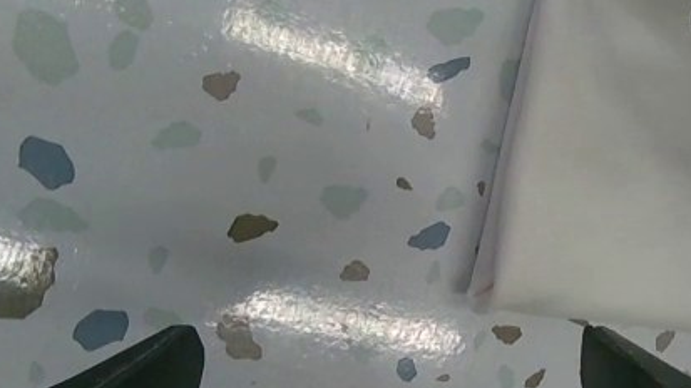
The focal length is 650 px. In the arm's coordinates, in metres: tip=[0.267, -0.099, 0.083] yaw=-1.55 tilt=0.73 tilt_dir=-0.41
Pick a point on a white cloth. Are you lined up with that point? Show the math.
White cloth: at (671, 193)
Going straight down, the gripper lands at: (316, 266)
Offset right in the image ≈ 0.133 m
Offset up in the image ≈ 0.021 m
Image right, in the arm's axes = (cos(yaw), sin(yaw)) = (cos(-1.55), sin(-1.55)) = (0.021, -1.000)
Image up, in the arm's axes = (-sin(yaw), cos(yaw)) = (1.000, 0.021)
Move = offset right × image right + offset up × image up = 0.133 × (0.021, -1.000) + 0.021 × (1.000, 0.021) = (0.024, -0.133) m
New position = tip + move = (0.267, -0.099) + (0.024, -0.133) = (0.291, -0.232) m
Length of the move = √(0.024² + (-0.133)²) = 0.135 m
Lined up (within 0.02 m)? 0.135 ≥ 0.02, so no
